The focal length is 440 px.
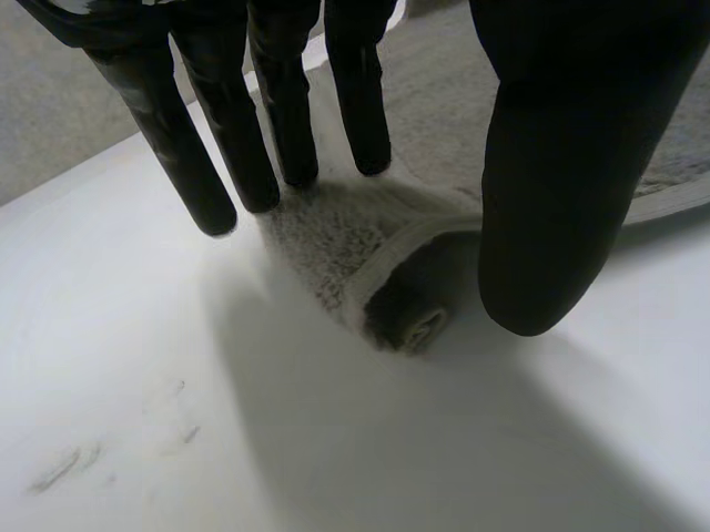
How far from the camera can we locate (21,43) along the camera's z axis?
52.1 cm

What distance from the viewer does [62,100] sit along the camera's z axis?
56.0cm

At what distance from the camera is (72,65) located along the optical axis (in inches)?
21.62

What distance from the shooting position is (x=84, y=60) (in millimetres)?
552

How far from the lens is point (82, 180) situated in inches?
20.23

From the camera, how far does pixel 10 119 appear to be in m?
0.547

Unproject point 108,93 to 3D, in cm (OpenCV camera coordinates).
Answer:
(-33.1, -23.6, 57.6)

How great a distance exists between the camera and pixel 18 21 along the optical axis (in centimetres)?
51.1

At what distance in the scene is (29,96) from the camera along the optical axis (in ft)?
1.787

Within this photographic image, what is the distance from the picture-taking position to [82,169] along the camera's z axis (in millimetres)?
564
